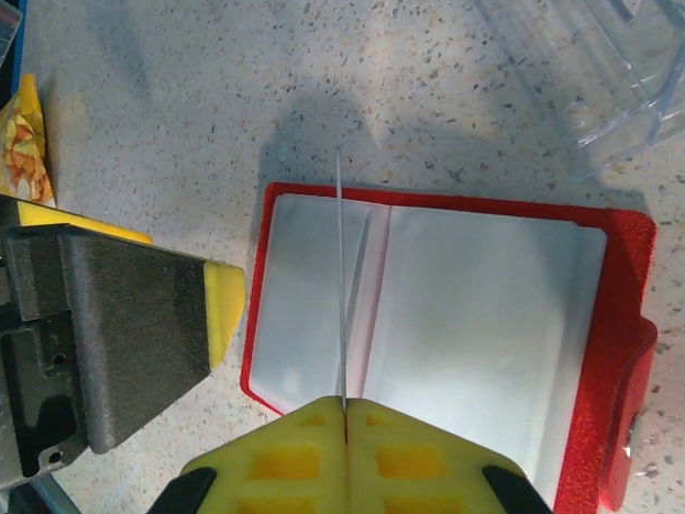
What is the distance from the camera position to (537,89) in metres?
0.142

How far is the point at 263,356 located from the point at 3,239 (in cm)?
12.0

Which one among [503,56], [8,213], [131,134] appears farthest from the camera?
[131,134]

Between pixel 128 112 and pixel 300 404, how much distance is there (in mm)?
261

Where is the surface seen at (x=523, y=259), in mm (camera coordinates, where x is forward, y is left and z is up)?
(137, -58, -1)

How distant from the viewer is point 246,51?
23.7cm

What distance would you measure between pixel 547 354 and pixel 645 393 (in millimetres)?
27

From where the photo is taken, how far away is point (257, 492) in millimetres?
58

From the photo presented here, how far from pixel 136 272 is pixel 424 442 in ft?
0.274

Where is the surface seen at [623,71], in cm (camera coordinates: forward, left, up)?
(12.7, -8.3, 5.5)

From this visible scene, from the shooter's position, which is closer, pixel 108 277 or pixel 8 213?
pixel 108 277

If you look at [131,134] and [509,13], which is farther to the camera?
[131,134]

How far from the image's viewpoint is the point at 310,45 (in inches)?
8.16

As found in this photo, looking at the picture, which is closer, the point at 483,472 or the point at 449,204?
the point at 483,472

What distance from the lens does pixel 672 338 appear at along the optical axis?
0.381 ft

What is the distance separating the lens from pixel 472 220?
145mm

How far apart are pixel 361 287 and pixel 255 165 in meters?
0.099

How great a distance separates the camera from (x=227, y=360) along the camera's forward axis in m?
0.232

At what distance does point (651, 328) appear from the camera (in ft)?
0.387

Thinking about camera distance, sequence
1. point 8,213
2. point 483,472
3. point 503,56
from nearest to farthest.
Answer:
point 483,472 → point 503,56 → point 8,213

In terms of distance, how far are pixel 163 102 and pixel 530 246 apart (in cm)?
25.7

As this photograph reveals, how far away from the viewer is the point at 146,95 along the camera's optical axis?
0.303 m

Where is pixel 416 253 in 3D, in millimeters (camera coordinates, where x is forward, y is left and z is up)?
(155, -27, 1)
